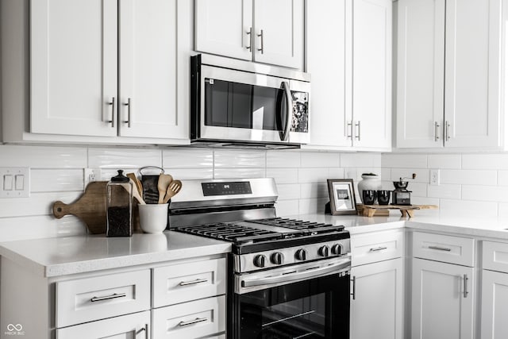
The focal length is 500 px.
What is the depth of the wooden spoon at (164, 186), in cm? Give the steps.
Edges: (168, 174), (158, 203)
Real size across the line of sight ~ 15.2 cm
Size in pixels = sqrt((168 - 158)**2 + (203 - 174)**2) = 31 px
Depth = focal length * real size / size in pixels = 500 * 15.2 / 31 = 245.2 cm
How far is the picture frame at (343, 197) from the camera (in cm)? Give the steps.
Edges: (341, 178), (341, 215)
Real size across the line of sight ~ 23.9 cm
Size in pixels = 215 - 178 = 37 px
Depth = focal length * real size / size in pixels = 500 * 23.9 / 37 = 323.0 cm
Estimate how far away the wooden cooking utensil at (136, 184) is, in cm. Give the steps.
Edges: (127, 173), (142, 196)
Real size across the line of sight ~ 13.3 cm
Size in pixels = sqrt((142 - 127)**2 + (196 - 173)**2) = 27 px
Depth = focal length * real size / size in pixels = 500 * 13.3 / 27 = 246.3 cm
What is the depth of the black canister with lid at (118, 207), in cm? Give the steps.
Edges: (120, 169), (119, 236)
Real size across the line of sight ~ 30.5 cm
Size in pixels = sqrt((120 - 119)**2 + (236 - 169)**2) = 67 px
Depth = focal length * real size / size in pixels = 500 * 30.5 / 67 = 227.6 cm
